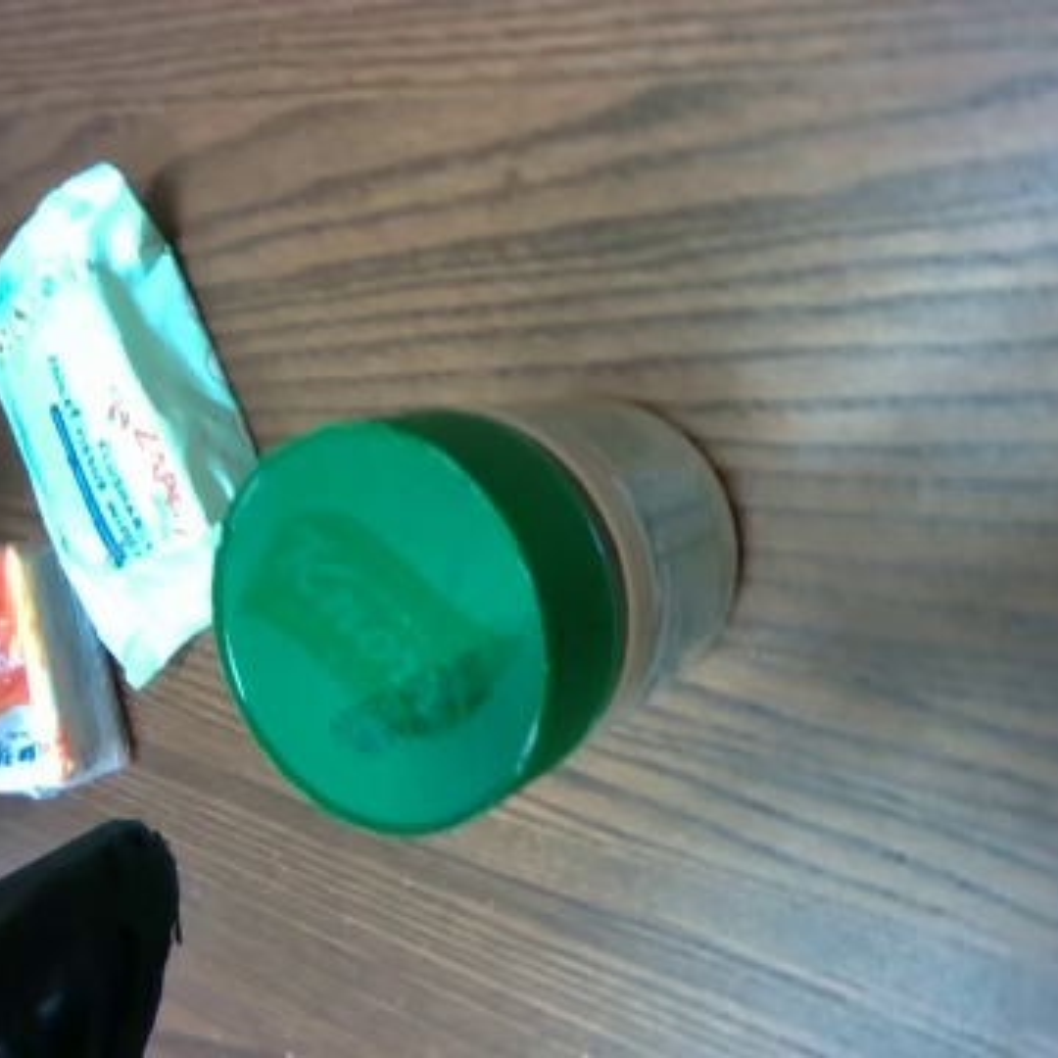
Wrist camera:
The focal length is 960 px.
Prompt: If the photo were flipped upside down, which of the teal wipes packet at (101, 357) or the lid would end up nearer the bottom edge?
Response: The teal wipes packet

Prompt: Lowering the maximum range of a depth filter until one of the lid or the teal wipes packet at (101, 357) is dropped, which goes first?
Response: The teal wipes packet

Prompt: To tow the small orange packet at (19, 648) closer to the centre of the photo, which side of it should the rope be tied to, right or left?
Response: Right

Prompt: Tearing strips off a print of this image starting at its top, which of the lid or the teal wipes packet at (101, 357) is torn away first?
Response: The teal wipes packet

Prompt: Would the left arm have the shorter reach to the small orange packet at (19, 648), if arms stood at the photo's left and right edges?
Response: Yes

